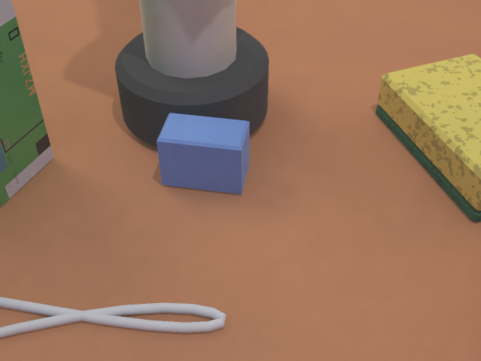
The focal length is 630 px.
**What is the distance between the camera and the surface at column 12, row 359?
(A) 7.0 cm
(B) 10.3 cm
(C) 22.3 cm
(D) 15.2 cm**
(C) 22.3 cm

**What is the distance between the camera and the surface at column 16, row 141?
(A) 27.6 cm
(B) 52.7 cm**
(A) 27.6 cm

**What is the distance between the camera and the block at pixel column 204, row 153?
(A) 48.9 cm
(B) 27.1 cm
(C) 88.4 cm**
(B) 27.1 cm

